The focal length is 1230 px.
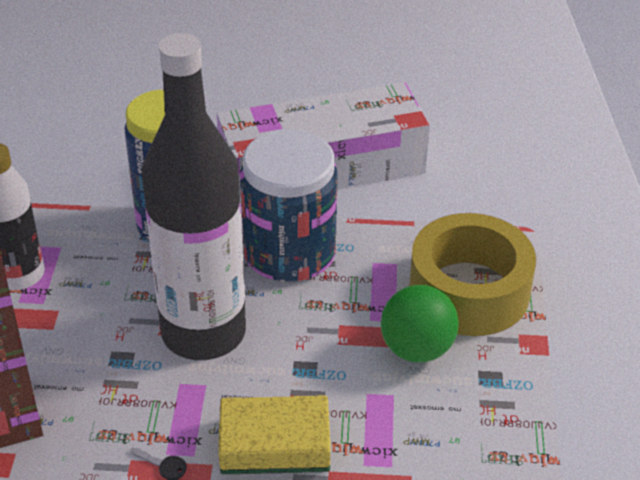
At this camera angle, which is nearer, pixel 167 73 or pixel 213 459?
pixel 167 73

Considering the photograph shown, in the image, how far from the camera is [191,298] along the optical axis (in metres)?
1.012

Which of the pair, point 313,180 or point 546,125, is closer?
point 313,180

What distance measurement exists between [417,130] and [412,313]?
252 mm

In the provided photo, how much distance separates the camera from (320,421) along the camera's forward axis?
0.980 m

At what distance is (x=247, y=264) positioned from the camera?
1.152 m

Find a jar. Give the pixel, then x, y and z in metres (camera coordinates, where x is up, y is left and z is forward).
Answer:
[289,205], at (0.030, 0.026, 1.064)

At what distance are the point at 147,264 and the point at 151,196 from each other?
0.686 ft

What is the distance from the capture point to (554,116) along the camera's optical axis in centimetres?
132.3

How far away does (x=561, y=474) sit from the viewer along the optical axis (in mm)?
980

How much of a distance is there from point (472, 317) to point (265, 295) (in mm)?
191

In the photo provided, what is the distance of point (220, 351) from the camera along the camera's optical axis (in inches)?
41.85

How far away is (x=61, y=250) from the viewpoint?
1164 mm

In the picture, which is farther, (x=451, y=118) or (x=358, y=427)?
(x=451, y=118)

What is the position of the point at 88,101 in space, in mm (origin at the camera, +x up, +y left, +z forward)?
(151, 252, 1337)

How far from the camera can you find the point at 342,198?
4.011ft

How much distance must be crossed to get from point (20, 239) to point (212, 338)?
198 mm

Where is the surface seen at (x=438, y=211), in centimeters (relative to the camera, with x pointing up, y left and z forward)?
(2.8, -11.7, 120.9)
